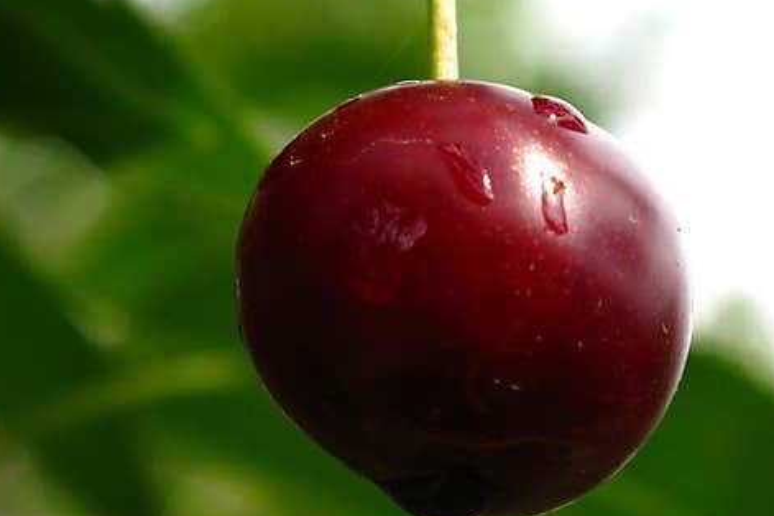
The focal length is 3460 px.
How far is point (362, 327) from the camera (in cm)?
14.3
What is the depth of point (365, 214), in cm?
14.3
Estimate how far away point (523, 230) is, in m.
0.143
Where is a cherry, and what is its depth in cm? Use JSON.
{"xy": [465, 299], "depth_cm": 14.3}
